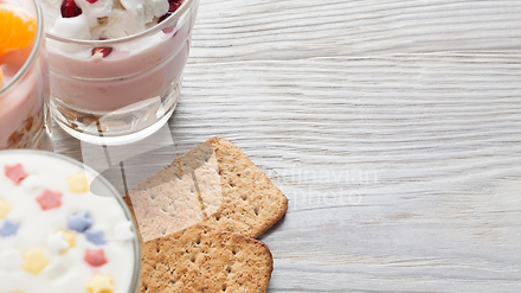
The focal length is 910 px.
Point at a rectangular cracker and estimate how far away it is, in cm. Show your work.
Location: (207, 193)
Edge pixels: (126, 199), (280, 190)
Size in the image = sqrt((280 - 126)**2 + (199 - 190)**2) = 154 px
True size ~ 7.3 cm
Distance from the camera = focal length * true size / size in the image = 910 * 7.3 / 154 = 43.1 cm
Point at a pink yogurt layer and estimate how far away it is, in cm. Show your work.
Location: (119, 71)
Edge pixels: (51, 88), (187, 55)
Size in the image = sqrt((187 - 51)**2 + (88 - 55)**2) = 140 px
True size ~ 6.1 cm
Distance from the camera = focal length * true size / size in the image = 910 * 6.1 / 140 = 39.6 cm
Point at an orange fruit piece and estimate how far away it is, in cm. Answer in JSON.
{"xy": [1, 29], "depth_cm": 33.9}
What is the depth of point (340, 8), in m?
0.496
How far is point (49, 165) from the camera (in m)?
0.316
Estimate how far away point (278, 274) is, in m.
0.417
